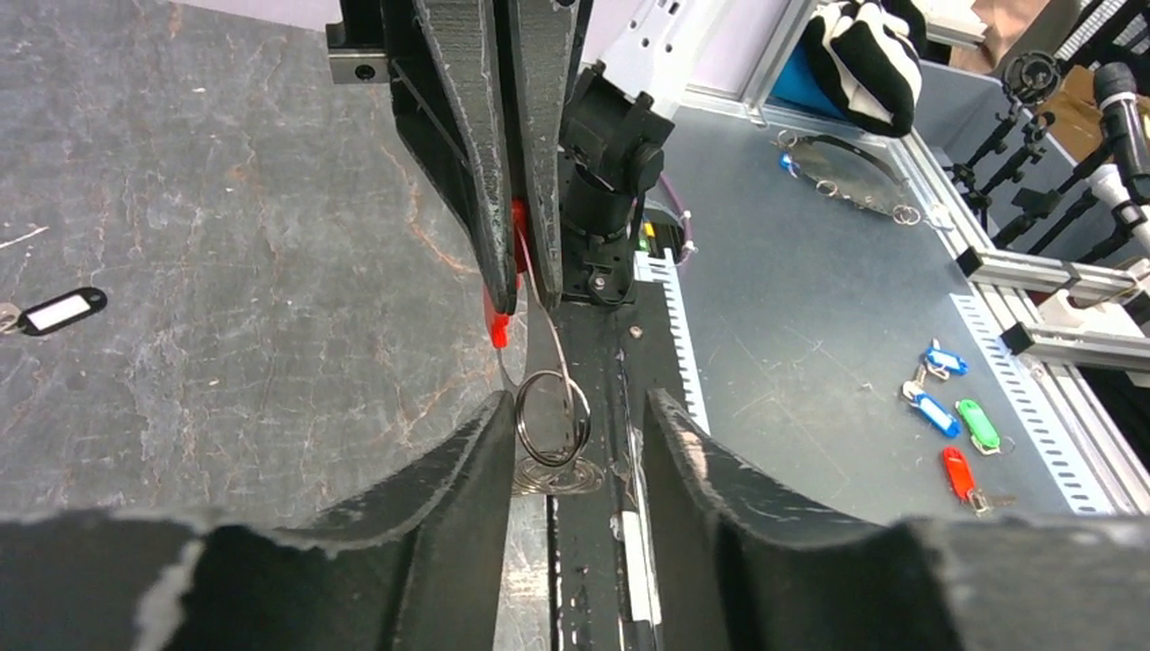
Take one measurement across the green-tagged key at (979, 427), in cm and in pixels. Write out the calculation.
True span: about 5.2 cm
Opposite edges: (966, 400), (992, 453)
Span in the image = sqrt((992 - 966)^2 + (453 - 400)^2) = 59 px
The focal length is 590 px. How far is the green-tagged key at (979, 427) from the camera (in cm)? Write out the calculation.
Distance from the camera = focal length * true span / span in the image = 590 * 5.2 / 59 = 52.0 cm
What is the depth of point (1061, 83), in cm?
103.4
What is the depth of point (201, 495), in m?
0.344
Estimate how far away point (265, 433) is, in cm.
37.5
